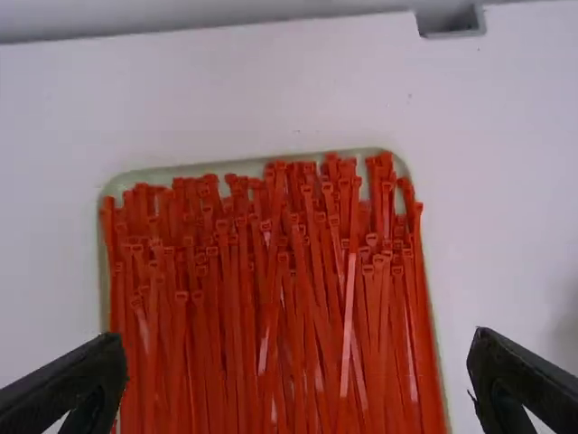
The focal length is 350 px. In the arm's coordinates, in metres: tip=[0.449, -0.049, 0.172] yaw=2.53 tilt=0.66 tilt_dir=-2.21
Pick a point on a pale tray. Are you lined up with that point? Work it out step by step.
Pale tray: at (181, 168)
Where the gripper would land, going straight down: (292, 312)
Gap right in the image ≈ -0.092 m
Gap up in the image ≈ 0.117 m
Image right, in the arm's axes = (cos(yaw), sin(yaw)) = (cos(2.53), sin(2.53)) = (-0.819, 0.574)
Image up, in the arm's axes = (-sin(yaw), cos(yaw)) = (-0.574, -0.819)
Move = gap right · image right + gap up · image up = -0.092 · (-0.819, 0.574) + 0.117 · (-0.574, -0.819) = (0.008, -0.149) m
New position = tip + move = (0.449, -0.049) + (0.008, -0.149) = (0.457, -0.198) m
Length of the move = √(0.008² + (-0.149)²) = 0.149 m
Lined up (within 0.02 m)? 0.149 ≥ 0.02, so no
